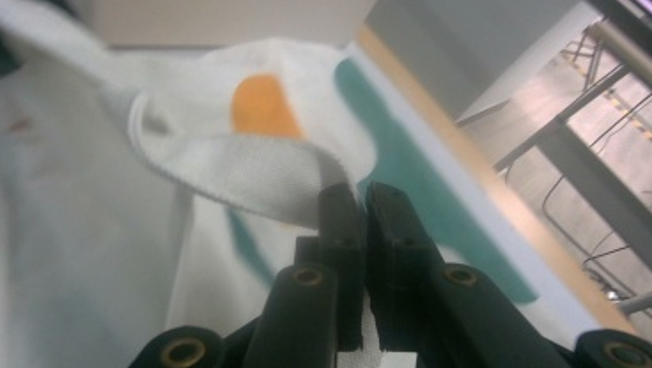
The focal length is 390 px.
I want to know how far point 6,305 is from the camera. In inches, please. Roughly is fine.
Approx. 7 inches
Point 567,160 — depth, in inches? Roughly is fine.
Approx. 61 inches
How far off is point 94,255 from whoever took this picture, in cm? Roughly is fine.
Approx. 20 centimetres
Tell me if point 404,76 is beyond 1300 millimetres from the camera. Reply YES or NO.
NO
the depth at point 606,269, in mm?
Approx. 1781 millimetres
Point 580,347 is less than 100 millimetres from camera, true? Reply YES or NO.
YES
